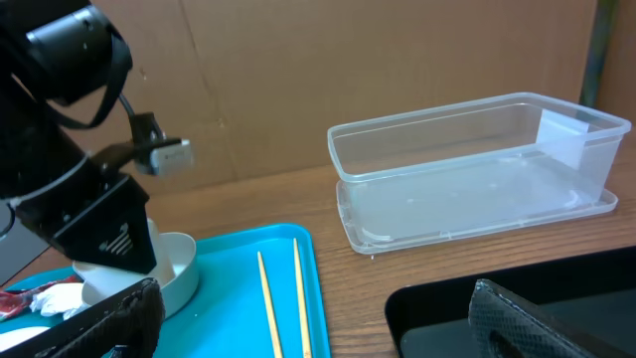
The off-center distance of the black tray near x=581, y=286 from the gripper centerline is 9 in right.
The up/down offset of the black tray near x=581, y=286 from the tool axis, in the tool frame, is 5 in down.
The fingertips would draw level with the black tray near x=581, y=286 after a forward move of 6 in.
